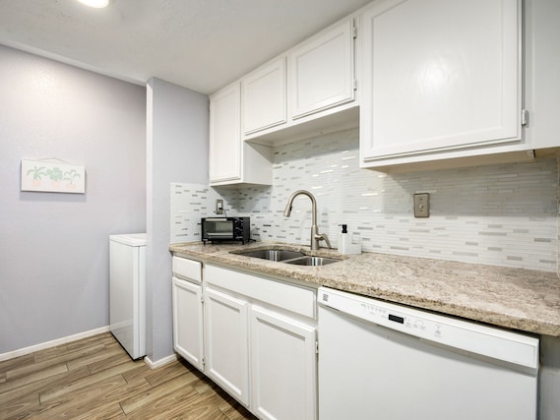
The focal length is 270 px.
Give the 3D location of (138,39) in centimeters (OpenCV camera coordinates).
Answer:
(-82, -98, 155)

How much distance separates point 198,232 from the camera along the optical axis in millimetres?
2237

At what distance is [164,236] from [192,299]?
537 mm

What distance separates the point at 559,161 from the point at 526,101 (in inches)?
13.0

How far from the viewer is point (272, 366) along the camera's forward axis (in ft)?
4.16

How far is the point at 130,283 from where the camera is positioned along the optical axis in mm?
2000

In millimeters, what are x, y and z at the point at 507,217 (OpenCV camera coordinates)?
(973, 34, 1177)

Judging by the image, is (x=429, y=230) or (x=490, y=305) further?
(x=429, y=230)

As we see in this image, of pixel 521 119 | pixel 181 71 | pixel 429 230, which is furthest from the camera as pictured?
pixel 181 71

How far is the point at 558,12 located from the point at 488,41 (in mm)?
177

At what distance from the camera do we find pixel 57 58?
2.20m

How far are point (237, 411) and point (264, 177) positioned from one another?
1.54 metres

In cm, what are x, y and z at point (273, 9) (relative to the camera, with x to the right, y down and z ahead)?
(-4, -99, 133)

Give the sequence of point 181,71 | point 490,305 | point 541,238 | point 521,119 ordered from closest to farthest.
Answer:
point 490,305, point 521,119, point 541,238, point 181,71

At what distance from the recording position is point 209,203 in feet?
7.62

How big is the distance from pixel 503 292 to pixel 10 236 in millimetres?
2969

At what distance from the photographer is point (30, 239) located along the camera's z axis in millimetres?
2109

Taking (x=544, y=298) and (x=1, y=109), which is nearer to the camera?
(x=544, y=298)

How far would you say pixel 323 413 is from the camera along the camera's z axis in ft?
3.46

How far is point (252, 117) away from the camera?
189cm

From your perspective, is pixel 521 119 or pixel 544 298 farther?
pixel 521 119

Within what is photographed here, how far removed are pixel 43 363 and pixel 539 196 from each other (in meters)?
3.16

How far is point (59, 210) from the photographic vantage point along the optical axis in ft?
7.34
